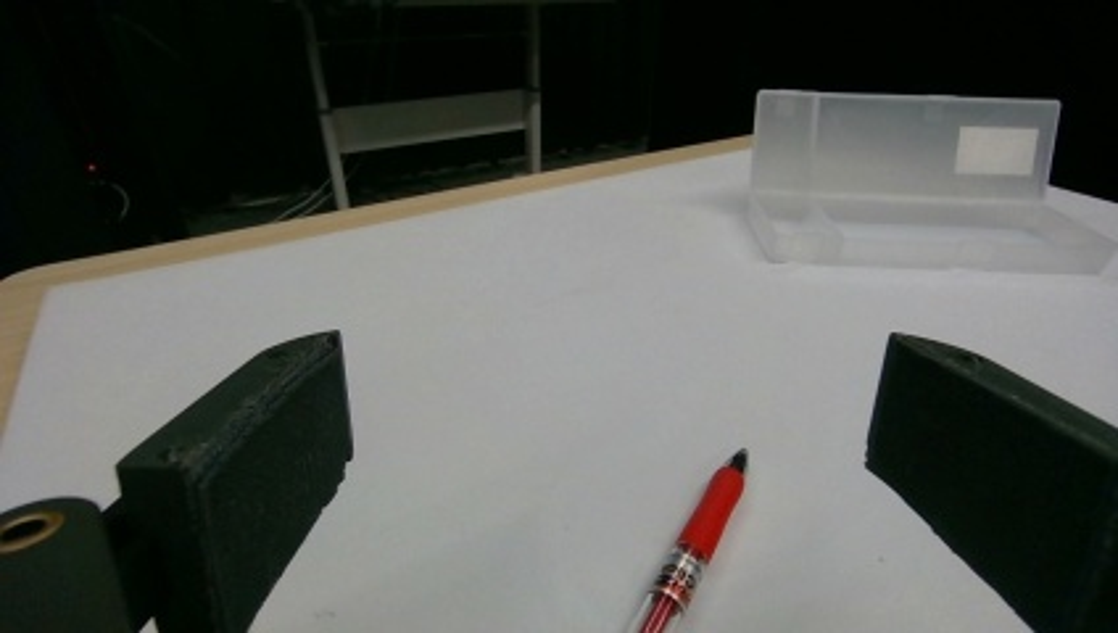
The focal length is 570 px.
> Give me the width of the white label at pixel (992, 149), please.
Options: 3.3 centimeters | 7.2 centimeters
3.3 centimeters
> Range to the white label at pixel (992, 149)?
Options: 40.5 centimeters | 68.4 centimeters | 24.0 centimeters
40.5 centimeters
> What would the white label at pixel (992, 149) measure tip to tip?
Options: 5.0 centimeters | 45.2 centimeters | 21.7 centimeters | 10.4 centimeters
5.0 centimeters
